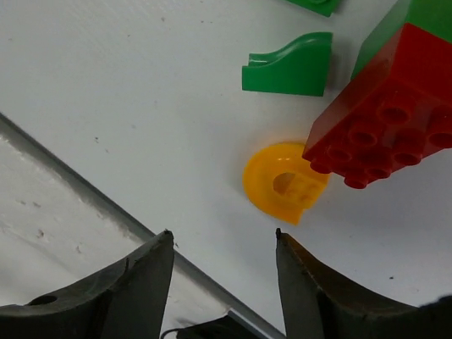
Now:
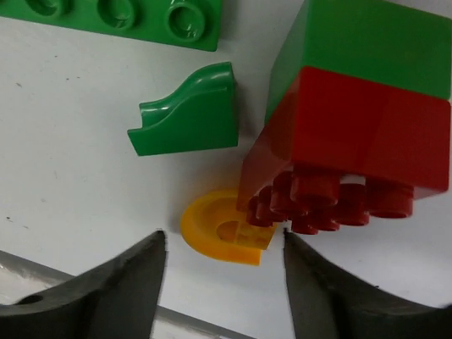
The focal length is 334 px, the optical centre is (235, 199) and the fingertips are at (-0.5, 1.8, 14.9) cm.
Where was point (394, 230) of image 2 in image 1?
[427, 201]
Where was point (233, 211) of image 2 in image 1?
[294, 161]
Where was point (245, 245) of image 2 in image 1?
[291, 201]
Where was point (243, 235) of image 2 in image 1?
[293, 189]
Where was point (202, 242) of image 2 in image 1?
[257, 192]
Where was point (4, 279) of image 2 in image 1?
[66, 199]
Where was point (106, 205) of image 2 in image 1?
[187, 141]
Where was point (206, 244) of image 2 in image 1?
[259, 195]
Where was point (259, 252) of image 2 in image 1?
[301, 210]
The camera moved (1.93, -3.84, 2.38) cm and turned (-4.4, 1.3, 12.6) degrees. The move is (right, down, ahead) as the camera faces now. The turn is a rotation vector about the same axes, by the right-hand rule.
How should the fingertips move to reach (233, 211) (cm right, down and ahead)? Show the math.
Same point in image 1: (294, 161)
Lens distortion: small
Corrected for the turn = (294, 161) rotated by (4.4, -1.3, -12.6) degrees = (274, 124)
Disparity in y = 124 - 211 = -87 px
Pixels from centre = 124 - 199 = -75 px
Depth = (focal length * move down - pixels from centre * move ahead) / disparity = (334 * (-3.84) - (-75) * 2.38) / (-87) = (-1282.56 - (-178.5)) / (-87) = -1104.06 / (-87) = 12.7 cm
Right of the camera = (x - centre x) * depth / focal length = (233 - 235) * 12.7 / 334 = -0.1 cm
Down from the camera = (y - centre y) * depth / focal length = (211 - 199) * 12.7 / 334 = 0.5 cm
Offset = (right, down, depth) - fingertips = (-0.1, 0.5, 12.7) - (-0.5, 1.8, 14.9) = (0.4, -1.3, -2.2) cm
Between the fingers? no
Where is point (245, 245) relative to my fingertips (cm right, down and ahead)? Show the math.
Same point in image 1: (291, 201)
Lens distortion: small
Corrected for the turn = (291, 201) rotated by (4.4, -1.3, -12.6) degrees = (280, 164)
Disparity in y = 164 - 245 = -81 px
Pixels from centre = 164 - 199 = -35 px
Depth = (focal length * move down - pixels from centre * move ahead) / disparity = (334 * (-3.84) - (-35) * 2.38) / (-81) = (-1282.56 - (-83.3)) / (-81) = -1199.26 / (-81) = 14.8 cm
Right of the camera = (x - centre x) * depth / focal length = (245 - 235) * 14.8 / 334 = 0.4 cm
Down from the camera = (y - centre y) * depth / focal length = (245 - 199) * 14.8 / 334 = 2.0 cm
Offset = (right, down, depth) - fingertips = (0.4, 2.0, 14.8) - (-0.5, 1.8, 14.9) = (0.9, 0.2, -0.1) cm
Between the fingers? yes
